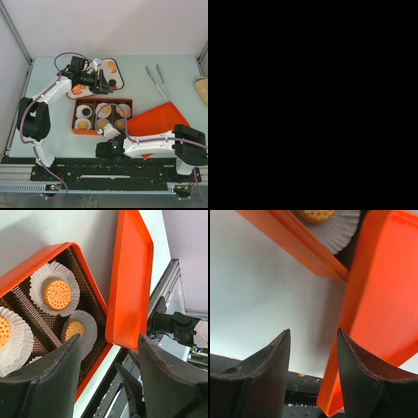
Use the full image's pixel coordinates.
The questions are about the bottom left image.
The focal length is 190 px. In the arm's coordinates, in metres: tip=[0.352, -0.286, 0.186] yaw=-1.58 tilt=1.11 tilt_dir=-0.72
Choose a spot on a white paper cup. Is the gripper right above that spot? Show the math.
White paper cup: pixel (57, 275)
Where the gripper would land: (16, 319)
Error right in the picture: about 0.070 m
Error up in the picture: about 0.061 m
Picture right, in the arm's axes = (cos(yaw), sin(yaw)) = (cos(-1.58), sin(-1.58)) = (-0.009, -1.000)
Picture up, in the arm's axes = (-sin(yaw), cos(yaw)) = (1.000, -0.009)
Move = error right * picture right + error up * picture up = 0.070 * (-0.009, -1.000) + 0.061 * (1.000, -0.009) = (0.060, -0.071) m
Goal = tip + move = (0.352, -0.286) + (0.060, -0.071) = (0.412, -0.357) m
Length of the move = sqrt(0.060^2 + (-0.071)^2) = 0.093 m
Lined up (within 0.02 m)? 0.093 >= 0.02, so no
